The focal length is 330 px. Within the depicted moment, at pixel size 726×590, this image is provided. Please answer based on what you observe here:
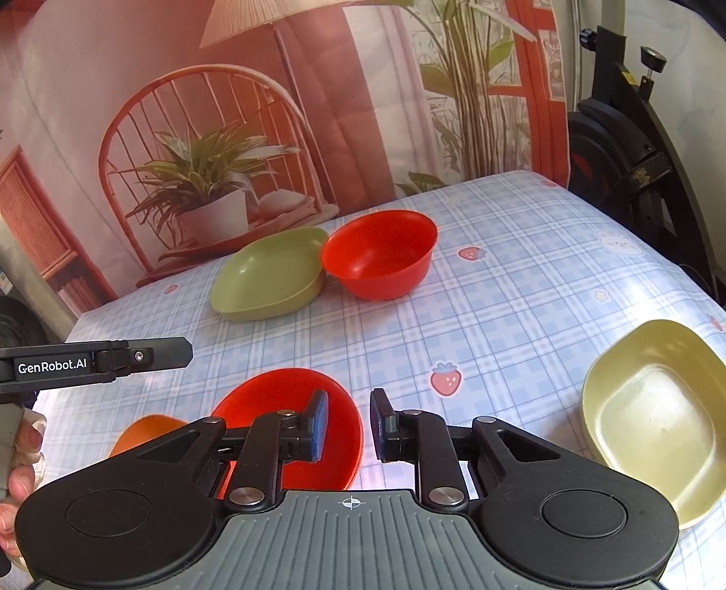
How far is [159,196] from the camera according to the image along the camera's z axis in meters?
0.52

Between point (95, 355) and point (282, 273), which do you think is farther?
point (282, 273)

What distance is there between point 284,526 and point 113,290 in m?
0.79

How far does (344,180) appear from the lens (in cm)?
57.0

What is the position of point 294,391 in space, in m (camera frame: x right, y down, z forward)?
(-0.035, 0.050, 0.222)

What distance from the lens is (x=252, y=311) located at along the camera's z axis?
33.8 centimetres

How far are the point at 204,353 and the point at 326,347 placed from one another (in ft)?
0.48

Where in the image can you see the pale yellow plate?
(654, 417)

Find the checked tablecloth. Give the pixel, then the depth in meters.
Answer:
(522, 281), 0.295 meters

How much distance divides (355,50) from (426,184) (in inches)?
10.84

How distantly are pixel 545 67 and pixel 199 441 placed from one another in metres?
0.70

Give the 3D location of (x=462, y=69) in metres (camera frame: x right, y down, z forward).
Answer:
(0.188, -0.404, 0.423)

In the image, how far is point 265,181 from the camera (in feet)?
1.79

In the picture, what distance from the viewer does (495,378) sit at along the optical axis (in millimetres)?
237

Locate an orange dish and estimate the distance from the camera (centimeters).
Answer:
(144, 429), 26.5 centimeters

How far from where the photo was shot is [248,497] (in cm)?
5.5

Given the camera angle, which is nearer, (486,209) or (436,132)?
(486,209)

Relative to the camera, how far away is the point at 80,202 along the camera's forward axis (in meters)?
0.49

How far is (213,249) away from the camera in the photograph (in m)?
0.61

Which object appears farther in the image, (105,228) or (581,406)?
(105,228)
